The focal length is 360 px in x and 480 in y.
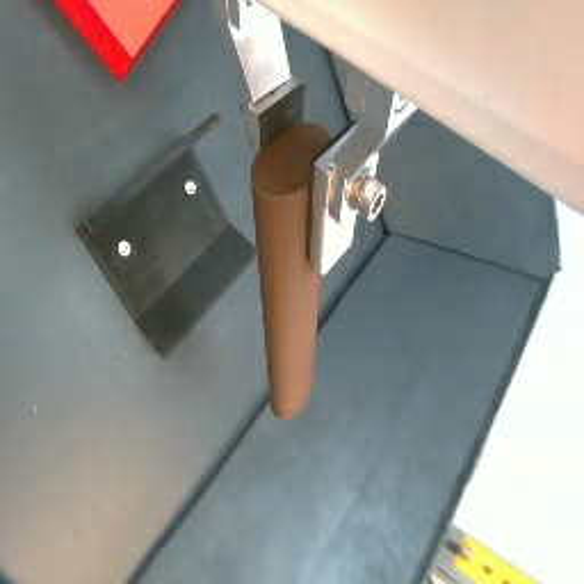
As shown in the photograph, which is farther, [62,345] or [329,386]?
[329,386]

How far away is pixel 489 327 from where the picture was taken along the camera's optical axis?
1.526 feet

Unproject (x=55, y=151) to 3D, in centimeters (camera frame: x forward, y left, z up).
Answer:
(28.6, 18.6, 8.5)

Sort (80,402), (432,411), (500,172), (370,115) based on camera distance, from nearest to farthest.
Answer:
(370,115) → (80,402) → (432,411) → (500,172)

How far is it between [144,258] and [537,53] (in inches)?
12.41

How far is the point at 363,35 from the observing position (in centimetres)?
7.5

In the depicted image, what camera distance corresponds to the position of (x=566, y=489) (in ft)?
1.407

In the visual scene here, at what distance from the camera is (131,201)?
0.314 m

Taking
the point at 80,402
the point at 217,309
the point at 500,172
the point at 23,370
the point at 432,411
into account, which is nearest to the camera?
the point at 23,370

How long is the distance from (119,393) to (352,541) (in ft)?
0.825

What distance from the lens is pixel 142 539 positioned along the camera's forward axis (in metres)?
0.340

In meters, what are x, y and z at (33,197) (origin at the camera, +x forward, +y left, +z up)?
(0.279, 0.200, 0.056)

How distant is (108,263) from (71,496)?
0.504 feet

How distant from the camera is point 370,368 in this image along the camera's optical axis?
432 mm

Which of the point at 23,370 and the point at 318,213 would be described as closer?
the point at 318,213

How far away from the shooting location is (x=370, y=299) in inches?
18.49

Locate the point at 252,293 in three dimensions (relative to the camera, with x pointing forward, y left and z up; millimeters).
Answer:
(398, 37, -1)

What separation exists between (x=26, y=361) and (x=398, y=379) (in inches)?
14.77

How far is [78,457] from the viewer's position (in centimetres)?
30.6

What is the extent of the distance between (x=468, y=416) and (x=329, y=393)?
16.6 cm

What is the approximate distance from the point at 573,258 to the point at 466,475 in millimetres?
360

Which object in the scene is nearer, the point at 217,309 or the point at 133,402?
the point at 133,402

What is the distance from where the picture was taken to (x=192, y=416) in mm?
364
